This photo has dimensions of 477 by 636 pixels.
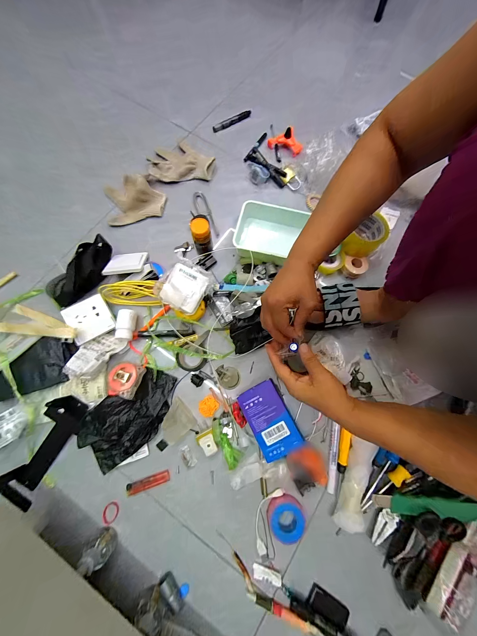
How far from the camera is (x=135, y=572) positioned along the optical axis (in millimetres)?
381

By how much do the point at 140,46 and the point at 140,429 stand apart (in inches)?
53.34

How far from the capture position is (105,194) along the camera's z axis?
61.4 cm

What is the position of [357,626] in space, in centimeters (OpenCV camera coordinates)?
(22.0, 57.2, 39.1)

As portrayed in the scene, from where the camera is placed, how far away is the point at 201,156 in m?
0.666

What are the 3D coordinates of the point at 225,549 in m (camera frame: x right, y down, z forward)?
(-0.025, 0.443, 0.404)

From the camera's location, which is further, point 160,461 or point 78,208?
point 78,208

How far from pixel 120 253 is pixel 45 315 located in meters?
0.226

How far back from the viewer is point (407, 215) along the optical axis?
1.958 feet

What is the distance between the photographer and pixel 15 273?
54.3 cm

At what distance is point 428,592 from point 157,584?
0.473 meters

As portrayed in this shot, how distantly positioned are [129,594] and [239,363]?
0.429 metres

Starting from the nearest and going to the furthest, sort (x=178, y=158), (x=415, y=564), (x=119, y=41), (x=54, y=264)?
(x=415, y=564) → (x=54, y=264) → (x=178, y=158) → (x=119, y=41)

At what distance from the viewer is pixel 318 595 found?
1.294 ft

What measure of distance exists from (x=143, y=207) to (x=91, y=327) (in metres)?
0.352

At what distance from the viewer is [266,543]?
0.411m

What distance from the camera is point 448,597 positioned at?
1.127ft

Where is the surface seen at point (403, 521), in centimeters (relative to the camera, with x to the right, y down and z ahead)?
(31.3, 38.5, 39.9)

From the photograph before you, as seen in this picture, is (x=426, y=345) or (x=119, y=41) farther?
(x=119, y=41)

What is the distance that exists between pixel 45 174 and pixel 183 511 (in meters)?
0.945

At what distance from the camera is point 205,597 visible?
390 millimetres

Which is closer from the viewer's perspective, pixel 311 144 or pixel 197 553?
pixel 197 553

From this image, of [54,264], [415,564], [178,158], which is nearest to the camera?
[415,564]
